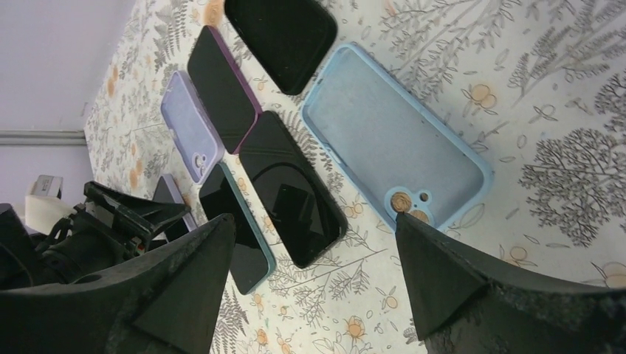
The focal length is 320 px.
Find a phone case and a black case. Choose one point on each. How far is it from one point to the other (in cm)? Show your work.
Phone case: pixel (418, 173), depth ≈ 21.7 cm
Black case: pixel (286, 29), depth ≈ 28.6 cm
Gap across the image ≈ 16.3 cm
Depth gap = 28.6 - 21.7 = 6.9 cm
Total distance = √(gap across the image² + depth gap²) = √(16.3² + 6.9²) = 17.7 cm
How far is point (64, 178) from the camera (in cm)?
80.6
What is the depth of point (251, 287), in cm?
34.4
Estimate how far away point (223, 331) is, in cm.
41.2
